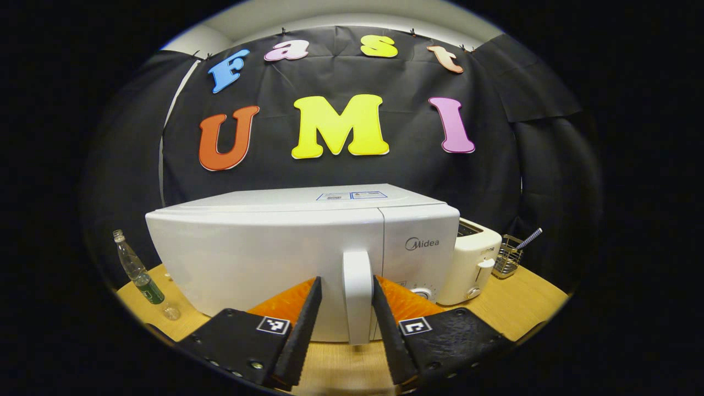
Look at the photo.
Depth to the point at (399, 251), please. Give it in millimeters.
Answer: about 136 mm
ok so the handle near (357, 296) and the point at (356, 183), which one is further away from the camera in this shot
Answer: the point at (356, 183)
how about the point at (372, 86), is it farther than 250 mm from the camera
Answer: yep
